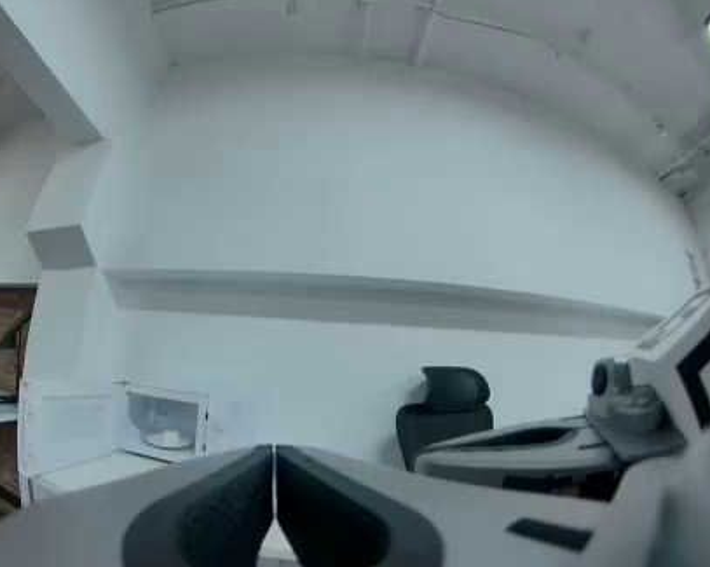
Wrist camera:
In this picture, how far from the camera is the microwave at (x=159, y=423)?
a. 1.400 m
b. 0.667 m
b. 0.667 m
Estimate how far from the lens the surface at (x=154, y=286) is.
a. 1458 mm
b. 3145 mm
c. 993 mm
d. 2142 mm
c. 993 mm
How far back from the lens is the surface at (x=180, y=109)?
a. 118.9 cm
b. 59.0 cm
a. 118.9 cm
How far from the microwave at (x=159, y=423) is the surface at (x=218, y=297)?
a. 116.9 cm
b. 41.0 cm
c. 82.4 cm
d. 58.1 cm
d. 58.1 cm
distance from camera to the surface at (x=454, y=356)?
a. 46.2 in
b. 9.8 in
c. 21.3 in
a. 46.2 in
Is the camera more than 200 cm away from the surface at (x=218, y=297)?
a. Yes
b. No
b. No
